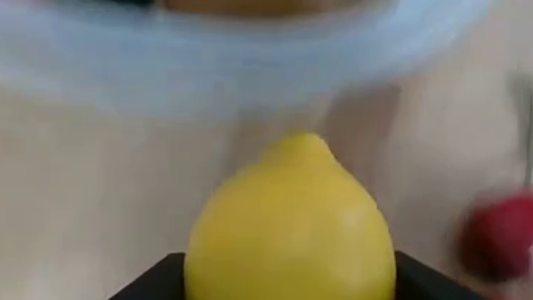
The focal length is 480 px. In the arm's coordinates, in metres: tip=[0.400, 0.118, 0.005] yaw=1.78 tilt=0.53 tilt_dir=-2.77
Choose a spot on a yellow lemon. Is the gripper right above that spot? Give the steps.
Yellow lemon: at (289, 280)
Where the gripper would land: (291, 275)
Offset right in the picture ≈ 0.000 m
Offset up in the picture ≈ 0.000 m
Picture right, in the arm's axes = (cos(yaw), sin(yaw)) = (cos(1.78), sin(1.78)) = (-0.208, 0.978)
Picture up, in the arm's axes = (-sin(yaw), cos(yaw)) = (-0.978, -0.208)
Move = offset right × picture right + offset up × picture up = 0.000 × (-0.208, 0.978) + 0.000 × (-0.978, -0.208) = (0.000, 0.000) m
Target = tip + move = (0.400, 0.118) + (0.000, 0.000) = (0.400, 0.118) m
Distance to move = √(0.000² + 0.000²) = 0.000 m
Lined up (within 0.02 m)? 0.000 < 0.02, so yes
